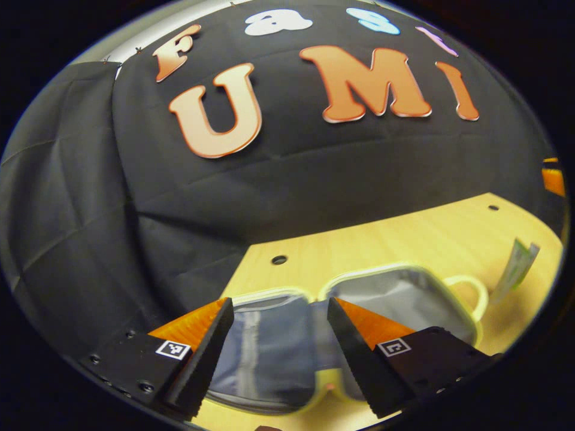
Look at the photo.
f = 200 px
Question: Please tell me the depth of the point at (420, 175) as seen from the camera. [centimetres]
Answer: 55.0

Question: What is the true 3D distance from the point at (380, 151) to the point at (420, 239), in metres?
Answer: 0.333

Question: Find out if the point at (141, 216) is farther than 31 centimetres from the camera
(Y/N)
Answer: Y

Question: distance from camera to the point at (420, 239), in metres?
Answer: 0.464

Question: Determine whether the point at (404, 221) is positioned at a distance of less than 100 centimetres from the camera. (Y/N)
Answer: Y

